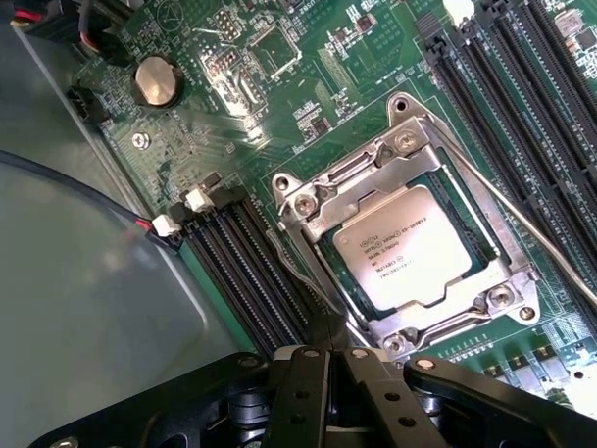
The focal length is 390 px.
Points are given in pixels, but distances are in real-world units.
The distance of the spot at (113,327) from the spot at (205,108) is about 9.6 cm.
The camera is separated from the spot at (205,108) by 16.7 cm.
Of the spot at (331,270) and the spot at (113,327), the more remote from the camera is the spot at (331,270).
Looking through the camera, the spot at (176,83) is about 16.3 cm away.
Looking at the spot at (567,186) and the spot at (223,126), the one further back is the spot at (223,126).
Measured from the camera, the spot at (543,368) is 15.0 cm away.
